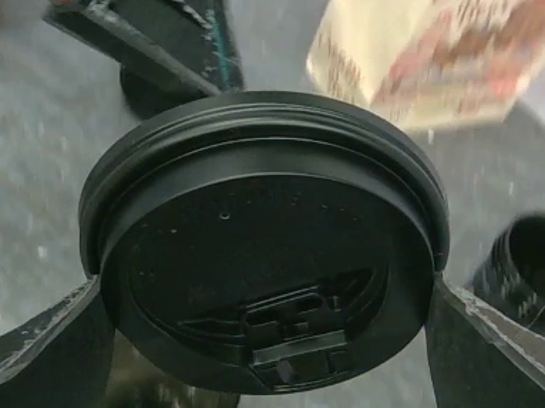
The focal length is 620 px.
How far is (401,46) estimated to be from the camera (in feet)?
1.694

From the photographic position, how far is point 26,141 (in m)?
0.512

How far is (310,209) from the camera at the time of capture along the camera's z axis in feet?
0.412

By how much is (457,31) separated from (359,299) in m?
0.437

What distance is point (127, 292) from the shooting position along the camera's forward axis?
13.6 cm

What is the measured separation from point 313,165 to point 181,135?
1.05 inches

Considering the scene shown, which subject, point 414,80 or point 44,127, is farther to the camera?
point 414,80

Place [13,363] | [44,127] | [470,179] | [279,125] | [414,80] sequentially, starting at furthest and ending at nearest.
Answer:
[470,179] > [414,80] > [44,127] > [279,125] > [13,363]

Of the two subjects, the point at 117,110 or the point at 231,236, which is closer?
the point at 231,236

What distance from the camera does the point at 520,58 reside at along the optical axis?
0.602 m

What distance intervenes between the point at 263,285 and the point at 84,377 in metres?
0.043

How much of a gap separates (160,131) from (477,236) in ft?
1.666

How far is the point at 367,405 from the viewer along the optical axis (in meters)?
0.452

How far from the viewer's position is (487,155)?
2.144ft

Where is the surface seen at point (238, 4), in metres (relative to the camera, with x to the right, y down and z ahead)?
(-0.038, -0.221, 0.690)

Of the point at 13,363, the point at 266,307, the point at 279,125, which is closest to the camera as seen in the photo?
the point at 13,363

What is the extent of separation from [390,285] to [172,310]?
0.166 feet

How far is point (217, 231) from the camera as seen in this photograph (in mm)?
127

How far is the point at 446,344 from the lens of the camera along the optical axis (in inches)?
5.00

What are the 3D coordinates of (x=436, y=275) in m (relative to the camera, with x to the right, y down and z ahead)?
(0.038, 0.016, 0.141)

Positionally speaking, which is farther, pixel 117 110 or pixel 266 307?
pixel 117 110

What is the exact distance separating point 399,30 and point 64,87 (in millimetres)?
297

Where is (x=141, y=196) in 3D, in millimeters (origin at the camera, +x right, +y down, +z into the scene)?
(-26, -1, 125)
